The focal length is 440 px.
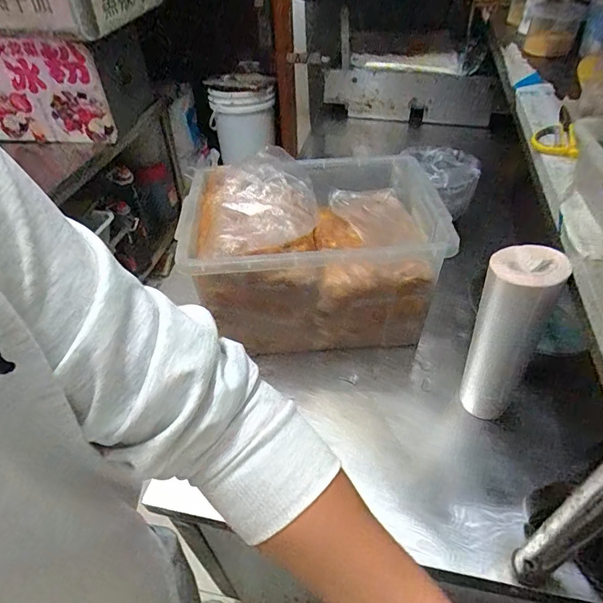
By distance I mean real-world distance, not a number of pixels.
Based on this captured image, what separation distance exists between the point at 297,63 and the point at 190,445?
1.950 meters

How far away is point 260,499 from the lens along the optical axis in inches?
11.12

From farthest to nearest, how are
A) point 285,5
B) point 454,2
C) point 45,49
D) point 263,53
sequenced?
point 263,53 > point 285,5 > point 454,2 > point 45,49

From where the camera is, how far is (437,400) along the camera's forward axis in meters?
0.736

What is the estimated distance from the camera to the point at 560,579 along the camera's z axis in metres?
0.547

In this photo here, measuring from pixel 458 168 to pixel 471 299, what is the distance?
33.6cm

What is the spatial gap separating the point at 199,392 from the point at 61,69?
1.555 meters

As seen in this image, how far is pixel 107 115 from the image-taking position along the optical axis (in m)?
1.522

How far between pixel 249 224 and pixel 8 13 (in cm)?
116.1

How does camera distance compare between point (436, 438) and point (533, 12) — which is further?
point (533, 12)

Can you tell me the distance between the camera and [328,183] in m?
0.836

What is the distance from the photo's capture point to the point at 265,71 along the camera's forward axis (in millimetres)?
2096

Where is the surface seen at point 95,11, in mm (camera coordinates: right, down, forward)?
(-598, -844, 1269)

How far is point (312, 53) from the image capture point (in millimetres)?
1755

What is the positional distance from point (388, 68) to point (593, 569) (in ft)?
5.066

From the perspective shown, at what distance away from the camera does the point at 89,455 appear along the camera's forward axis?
0.859ft

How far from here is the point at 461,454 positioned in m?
0.669

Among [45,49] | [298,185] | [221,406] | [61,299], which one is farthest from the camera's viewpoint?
[45,49]

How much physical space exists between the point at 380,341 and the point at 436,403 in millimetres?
142

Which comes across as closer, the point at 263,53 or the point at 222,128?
the point at 263,53

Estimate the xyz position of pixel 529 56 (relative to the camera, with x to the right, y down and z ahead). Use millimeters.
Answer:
(524, -563, 1001)

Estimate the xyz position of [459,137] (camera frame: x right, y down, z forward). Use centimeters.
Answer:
(58.5, -60.7, 161.2)

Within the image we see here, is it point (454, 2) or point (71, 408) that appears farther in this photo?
point (454, 2)
